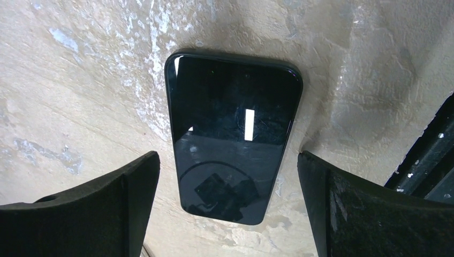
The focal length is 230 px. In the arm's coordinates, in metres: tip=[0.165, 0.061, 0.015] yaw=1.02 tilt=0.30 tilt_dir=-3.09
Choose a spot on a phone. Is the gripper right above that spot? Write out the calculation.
Phone: pixel (234, 92)
Going straight down, the gripper lands at: (229, 154)
Gap right in the picture ≈ 0.004 m
Gap up in the picture ≈ 0.046 m
Picture right, in the arm's axes = (cos(yaw), sin(yaw)) = (cos(1.02), sin(1.02)) = (0.523, 0.852)
Picture up, in the arm's axes = (-sin(yaw), cos(yaw)) = (-0.852, 0.523)
Move = gap right * picture right + gap up * picture up = 0.004 * (0.523, 0.852) + 0.046 * (-0.852, 0.523) = (-0.037, 0.027) m
Goal = tip + move = (0.165, 0.061) + (-0.037, 0.027) = (0.128, 0.088) m
Distance to move = sqrt((-0.037)^2 + 0.027^2) = 0.046 m
Lined up (within 0.02 m)? 0.046 >= 0.02, so no
